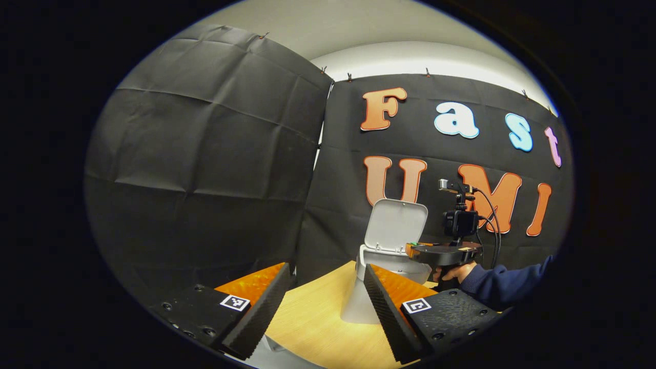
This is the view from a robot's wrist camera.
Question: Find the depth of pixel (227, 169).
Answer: 0.572 meters.

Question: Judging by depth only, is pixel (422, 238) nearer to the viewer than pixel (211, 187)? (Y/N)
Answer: N.

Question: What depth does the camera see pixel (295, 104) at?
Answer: 0.828 meters.

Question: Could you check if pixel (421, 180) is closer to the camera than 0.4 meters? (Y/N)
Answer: N.

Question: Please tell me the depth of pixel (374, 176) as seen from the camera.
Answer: 0.880 meters.

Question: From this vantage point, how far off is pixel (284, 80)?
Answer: 0.716 meters.

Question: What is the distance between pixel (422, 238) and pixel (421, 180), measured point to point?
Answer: 0.335 meters.

